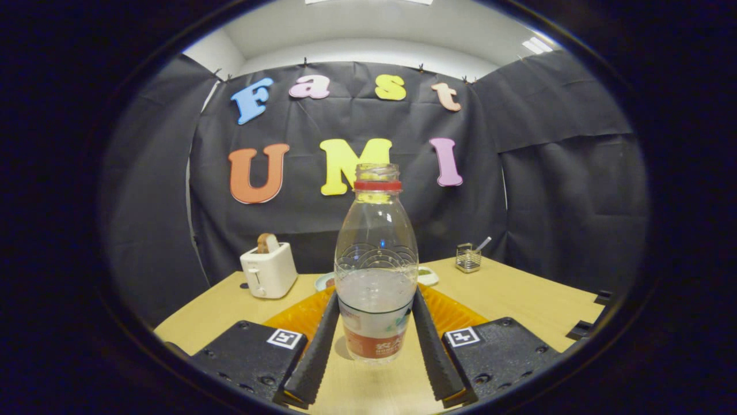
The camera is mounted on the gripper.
Input: Checking: how far is the uncapped bottle at (375,271) from my camera right now?
(1) 2.8 cm
(2) 10.1 cm
(3) 5.3 cm
Output: 2
Input: What's the camera's distance to the table at (518,299)?
(1) 49.5 cm
(2) 34.1 cm
Output: 2
Input: Looking at this photo, what's the depth of the point at (480,312)?
(1) 59.2 cm
(2) 20.4 cm
(3) 11.9 cm
(4) 34.7 cm
Output: 4
